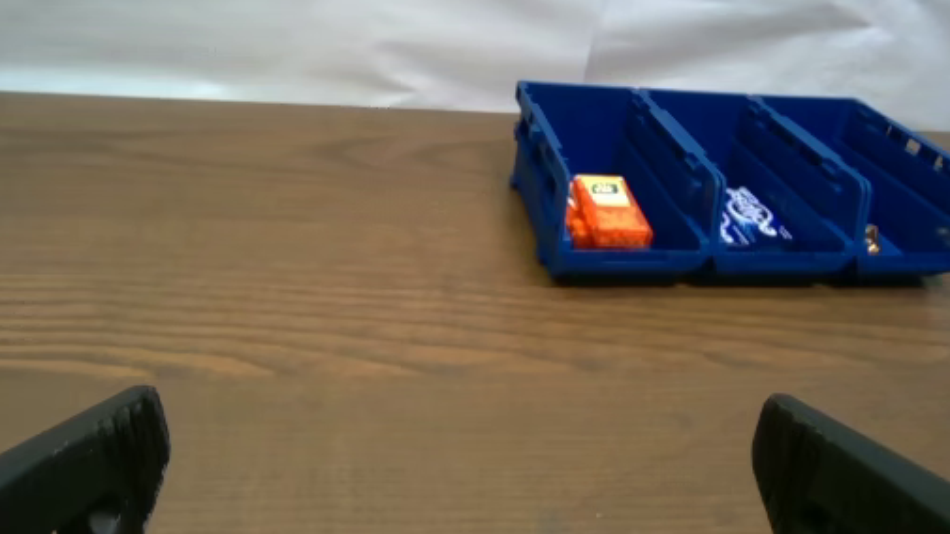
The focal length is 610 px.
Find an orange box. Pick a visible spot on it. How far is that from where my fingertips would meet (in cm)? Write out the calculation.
Where the fingertips would meet: at (449, 430), depth ≈ 9.6 cm
Orange box: at (608, 211), depth ≈ 39.1 cm
Forward = object depth - fingertip depth = 39.1 - 9.6 = 29.5 cm
Right of the fingertips ≈ 10.3 cm
Down from the fingertips ≈ -3.1 cm
Total distance = √(forward² + right² + down²) = √(29.5² + 10.3² + (-3.1)²) = 31.4 cm
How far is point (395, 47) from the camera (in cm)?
58.7
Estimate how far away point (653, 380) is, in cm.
33.7
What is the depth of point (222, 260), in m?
0.39
